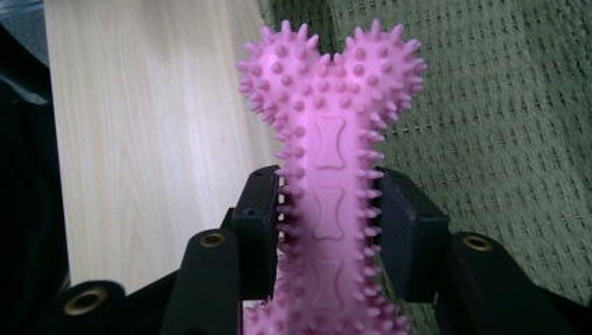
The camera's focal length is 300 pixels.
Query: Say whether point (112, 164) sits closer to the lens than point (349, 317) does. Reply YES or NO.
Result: NO.
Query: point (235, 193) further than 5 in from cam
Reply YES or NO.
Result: YES.
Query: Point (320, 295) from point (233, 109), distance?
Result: My estimate is 9.9 in.
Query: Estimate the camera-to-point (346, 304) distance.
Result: 2.9 in, roughly.
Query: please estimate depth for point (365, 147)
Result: About 2.9 in from the camera.
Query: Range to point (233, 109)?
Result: About 11.7 in.
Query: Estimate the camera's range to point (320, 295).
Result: Depth: 2.8 in.
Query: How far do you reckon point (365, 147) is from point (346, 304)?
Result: roughly 1.5 in
